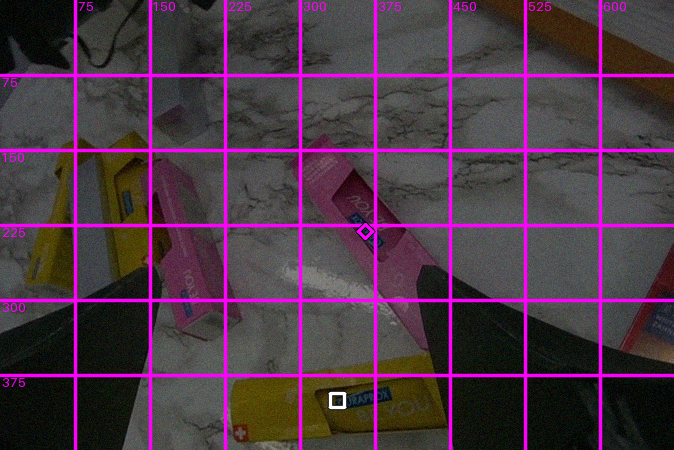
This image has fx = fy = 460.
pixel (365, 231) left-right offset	4.6 cm to the right
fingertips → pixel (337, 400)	13.5 cm
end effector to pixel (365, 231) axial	9.8 cm
